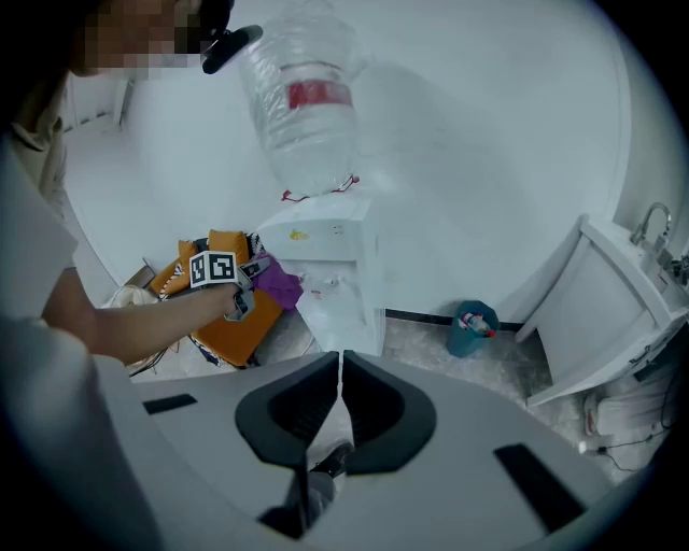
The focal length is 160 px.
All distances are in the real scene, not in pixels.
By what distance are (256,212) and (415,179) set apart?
0.858 metres

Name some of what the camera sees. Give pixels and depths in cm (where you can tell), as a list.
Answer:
- blue bin (473, 327): 65.5 cm
- sink (619, 308)
- bottle (300, 97)
- cloth (281, 283): 45.9 cm

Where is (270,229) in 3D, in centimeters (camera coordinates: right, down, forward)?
(-19.7, -10.8, 38.9)

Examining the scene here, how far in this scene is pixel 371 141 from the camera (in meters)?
0.478

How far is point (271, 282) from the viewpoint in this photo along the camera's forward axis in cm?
43.1

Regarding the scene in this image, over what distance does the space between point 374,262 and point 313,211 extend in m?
0.213

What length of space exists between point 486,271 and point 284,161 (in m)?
0.883

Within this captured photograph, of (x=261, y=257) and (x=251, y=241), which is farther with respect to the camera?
(x=251, y=241)

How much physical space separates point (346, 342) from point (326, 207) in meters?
0.579

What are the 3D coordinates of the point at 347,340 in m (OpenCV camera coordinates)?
(0.000, 0.303, 0.678)

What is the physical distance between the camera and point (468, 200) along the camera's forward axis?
1.590ft

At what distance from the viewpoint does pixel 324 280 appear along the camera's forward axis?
495 mm

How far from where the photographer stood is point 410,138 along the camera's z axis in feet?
1.414

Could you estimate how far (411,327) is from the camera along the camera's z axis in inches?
38.56

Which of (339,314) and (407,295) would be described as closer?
(339,314)

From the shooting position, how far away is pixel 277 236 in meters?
0.395

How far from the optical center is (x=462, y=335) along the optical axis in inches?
25.71

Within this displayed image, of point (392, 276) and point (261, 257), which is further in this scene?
point (392, 276)
